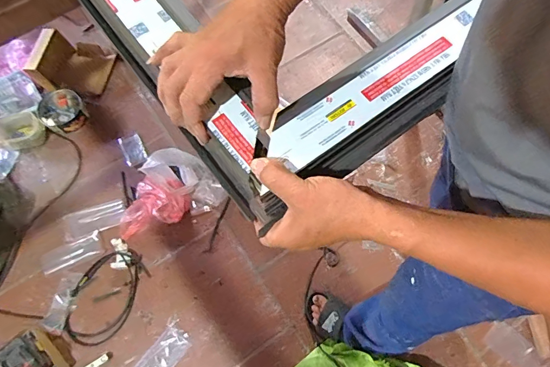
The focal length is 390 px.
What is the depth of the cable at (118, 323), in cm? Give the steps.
Edge pixels: (138, 253), (73, 341)
True span ≈ 33.7 cm
Apparent span = sqrt((138 - 73)^2 + (341 - 253)^2) = 109 px
Depth = focal length * true span / apparent span = 390 * 33.7 / 109 = 120.6 cm
